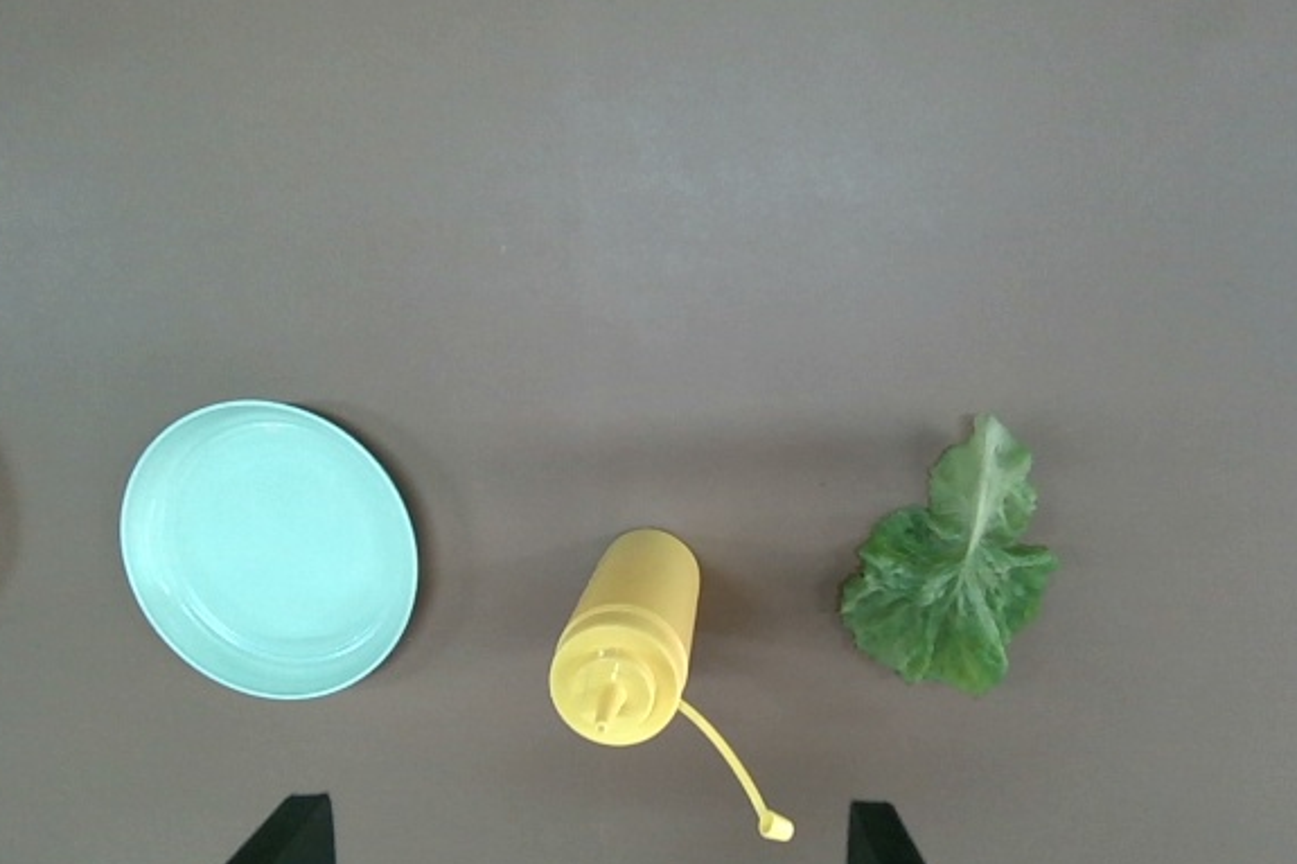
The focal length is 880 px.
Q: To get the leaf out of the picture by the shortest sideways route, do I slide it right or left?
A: right
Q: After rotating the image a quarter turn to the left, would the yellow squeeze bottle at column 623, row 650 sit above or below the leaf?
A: below
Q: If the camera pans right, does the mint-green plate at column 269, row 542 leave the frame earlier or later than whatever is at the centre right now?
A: earlier
